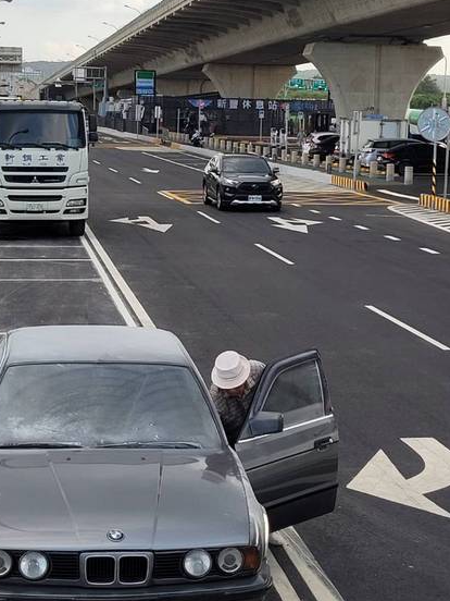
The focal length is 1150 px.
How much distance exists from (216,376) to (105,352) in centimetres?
75

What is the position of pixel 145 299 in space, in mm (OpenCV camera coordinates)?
(-1245, -9, 17905)

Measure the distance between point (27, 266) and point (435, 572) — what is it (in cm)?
1528

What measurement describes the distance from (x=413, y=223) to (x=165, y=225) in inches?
295

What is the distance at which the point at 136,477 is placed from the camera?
624 cm

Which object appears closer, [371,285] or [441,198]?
[371,285]

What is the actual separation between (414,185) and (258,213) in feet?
49.8

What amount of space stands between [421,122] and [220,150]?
40.7 m

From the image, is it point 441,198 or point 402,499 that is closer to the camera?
point 402,499

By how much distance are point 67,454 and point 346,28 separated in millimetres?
53641

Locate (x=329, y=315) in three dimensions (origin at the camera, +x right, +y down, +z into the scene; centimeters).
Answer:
(156, 22, 1719)

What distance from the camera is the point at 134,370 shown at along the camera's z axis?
23.7 ft

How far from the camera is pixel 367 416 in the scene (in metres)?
11.4

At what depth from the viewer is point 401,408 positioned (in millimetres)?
11789

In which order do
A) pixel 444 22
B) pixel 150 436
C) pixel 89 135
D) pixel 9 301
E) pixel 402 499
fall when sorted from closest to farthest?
pixel 150 436
pixel 402 499
pixel 9 301
pixel 89 135
pixel 444 22

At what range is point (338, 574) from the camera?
24.3 feet

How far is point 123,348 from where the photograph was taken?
7.47 metres

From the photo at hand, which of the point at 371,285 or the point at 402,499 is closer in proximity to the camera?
the point at 402,499

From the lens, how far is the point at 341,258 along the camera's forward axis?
2409 cm

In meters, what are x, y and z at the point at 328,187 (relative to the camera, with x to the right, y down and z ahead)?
(4.21, -4.57, 46.61)

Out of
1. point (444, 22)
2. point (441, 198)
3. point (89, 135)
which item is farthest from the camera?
point (444, 22)

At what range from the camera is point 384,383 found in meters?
12.9

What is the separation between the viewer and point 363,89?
61484 millimetres
